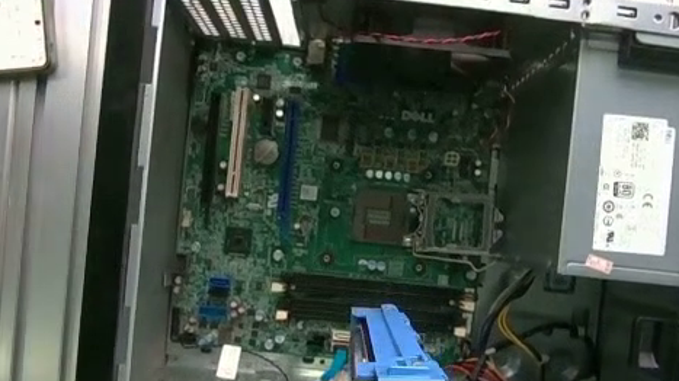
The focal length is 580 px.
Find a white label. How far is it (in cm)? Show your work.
Position in the image: (637, 147)
Opposite edges: (628, 252), (640, 119)
Apparent span = sqrt((640 - 628)**2 + (252 - 119)**2) = 134 px
Actual span ~ 7.6 cm
Depth = focal length * actual span / apparent span = 580 * 7.6 / 134 = 32.9 cm
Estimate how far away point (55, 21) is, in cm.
46.9
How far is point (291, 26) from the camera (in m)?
0.409
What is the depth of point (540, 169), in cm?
37.2
